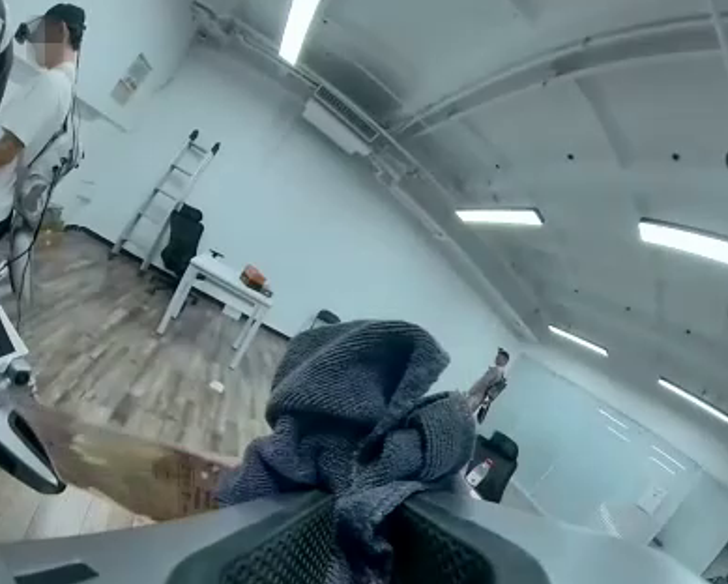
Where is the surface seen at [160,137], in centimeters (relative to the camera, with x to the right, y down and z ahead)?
(-261.9, -213.2, 314.1)

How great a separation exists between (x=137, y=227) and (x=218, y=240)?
1115 millimetres

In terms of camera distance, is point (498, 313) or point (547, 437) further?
point (498, 313)

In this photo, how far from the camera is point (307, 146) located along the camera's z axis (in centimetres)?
394.4

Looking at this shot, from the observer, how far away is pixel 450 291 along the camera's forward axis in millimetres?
5304

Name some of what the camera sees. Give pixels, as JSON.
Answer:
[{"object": "cloth", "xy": [350, 405]}]

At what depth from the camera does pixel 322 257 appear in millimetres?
4360

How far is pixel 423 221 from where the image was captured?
4522mm

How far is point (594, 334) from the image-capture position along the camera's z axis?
4.674m

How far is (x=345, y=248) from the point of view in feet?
14.629

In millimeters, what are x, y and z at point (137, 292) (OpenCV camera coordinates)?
(-2515, -86, 2700)

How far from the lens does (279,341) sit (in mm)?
4192

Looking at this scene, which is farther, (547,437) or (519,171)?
(547,437)

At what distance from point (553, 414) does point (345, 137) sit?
19.671 feet

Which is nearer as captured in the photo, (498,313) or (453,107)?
(453,107)

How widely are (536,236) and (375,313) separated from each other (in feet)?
9.675

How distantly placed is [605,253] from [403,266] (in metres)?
3.087

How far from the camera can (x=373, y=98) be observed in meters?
3.411
